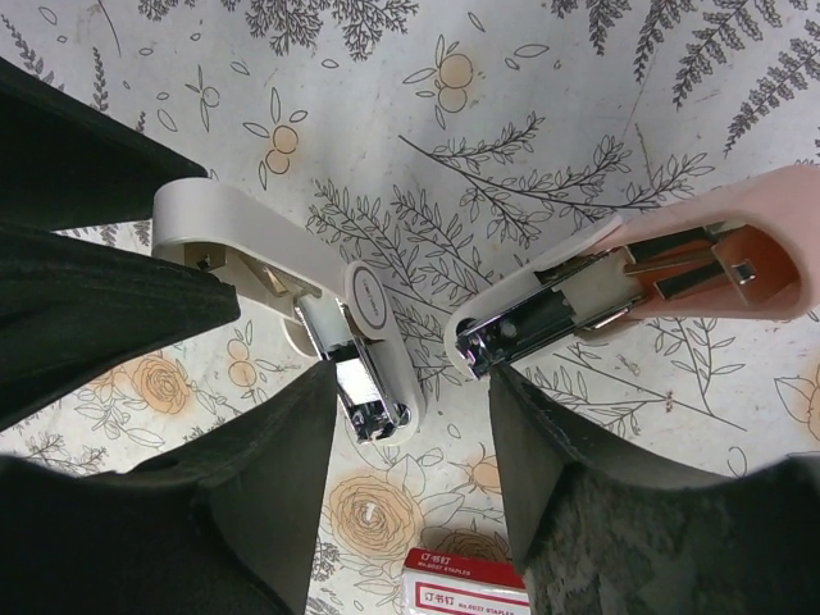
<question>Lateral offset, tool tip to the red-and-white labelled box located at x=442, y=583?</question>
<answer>About 11 millimeters to the right.</answer>
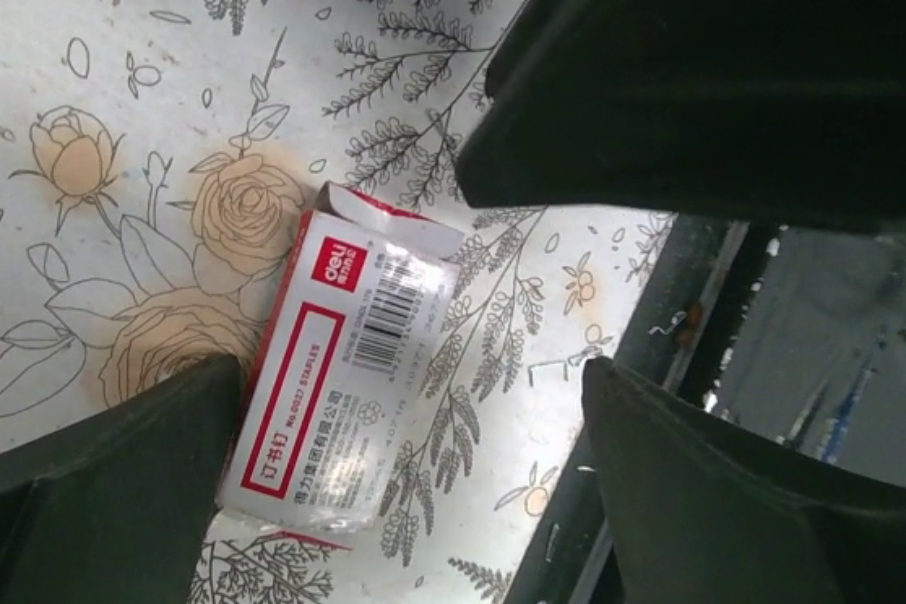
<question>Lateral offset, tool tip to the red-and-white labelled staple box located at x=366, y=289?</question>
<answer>About 9 millimeters to the left.</answer>
